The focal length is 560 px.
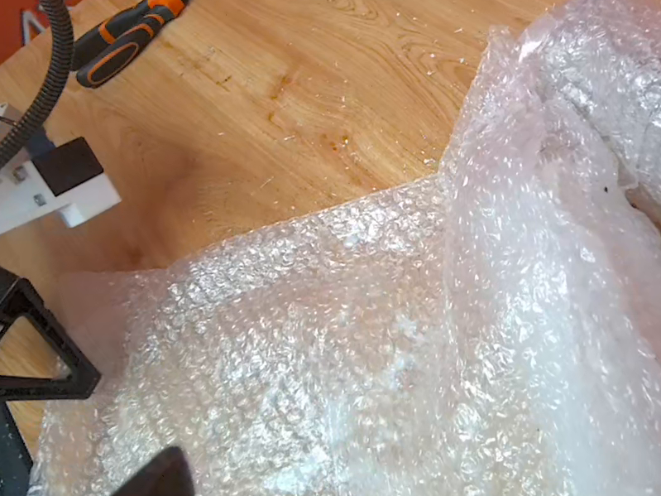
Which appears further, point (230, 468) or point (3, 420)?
point (3, 420)

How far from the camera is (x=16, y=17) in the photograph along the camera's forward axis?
714 millimetres

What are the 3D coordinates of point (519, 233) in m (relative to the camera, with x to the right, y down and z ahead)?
(0.096, -0.006, 0.271)

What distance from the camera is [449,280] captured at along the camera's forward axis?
35.4cm

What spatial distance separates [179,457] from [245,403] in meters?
0.283

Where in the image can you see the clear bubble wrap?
(376, 362)

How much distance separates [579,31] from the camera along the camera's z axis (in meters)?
0.276

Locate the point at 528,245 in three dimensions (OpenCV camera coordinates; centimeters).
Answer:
(9.8, -0.1, 26.5)

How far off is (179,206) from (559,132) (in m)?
0.315

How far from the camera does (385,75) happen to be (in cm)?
45.8

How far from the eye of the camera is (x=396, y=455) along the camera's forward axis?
33.0 cm

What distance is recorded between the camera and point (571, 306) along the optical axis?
240mm

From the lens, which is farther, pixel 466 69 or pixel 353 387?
pixel 466 69

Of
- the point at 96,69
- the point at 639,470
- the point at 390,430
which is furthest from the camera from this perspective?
the point at 96,69

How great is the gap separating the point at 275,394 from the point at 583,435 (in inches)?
8.00

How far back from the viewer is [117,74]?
60.0 centimetres

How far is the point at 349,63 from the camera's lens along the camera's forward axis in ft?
1.580

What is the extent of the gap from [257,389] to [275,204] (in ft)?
0.420
